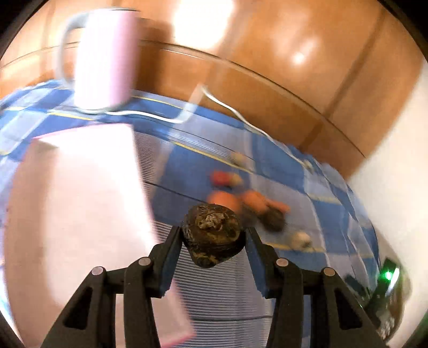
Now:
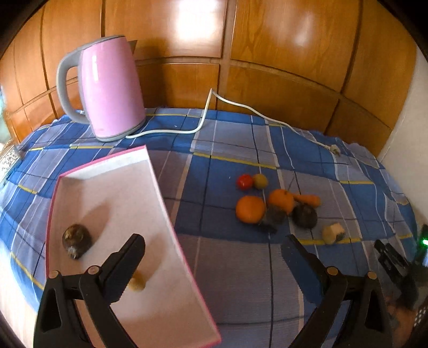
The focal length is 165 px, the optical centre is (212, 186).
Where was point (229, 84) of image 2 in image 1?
[220, 84]
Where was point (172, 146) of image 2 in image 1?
[152, 130]
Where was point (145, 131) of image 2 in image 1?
[128, 111]
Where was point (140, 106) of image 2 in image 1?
[129, 86]
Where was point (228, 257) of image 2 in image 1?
hidden
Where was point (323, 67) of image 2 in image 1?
[314, 88]
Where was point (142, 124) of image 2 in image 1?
[126, 103]
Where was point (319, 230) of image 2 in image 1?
[286, 235]
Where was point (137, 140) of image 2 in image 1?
[118, 118]
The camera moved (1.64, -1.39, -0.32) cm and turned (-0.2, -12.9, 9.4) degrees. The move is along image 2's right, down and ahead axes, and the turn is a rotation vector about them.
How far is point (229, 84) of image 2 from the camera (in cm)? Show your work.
In image 1: (220, 84)
Lens distortion: too large to triangulate
Depth ≈ 40.2 cm
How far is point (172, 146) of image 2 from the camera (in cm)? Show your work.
In image 1: (152, 130)
Lens distortion: too large to triangulate
Depth ≈ 31.3 cm
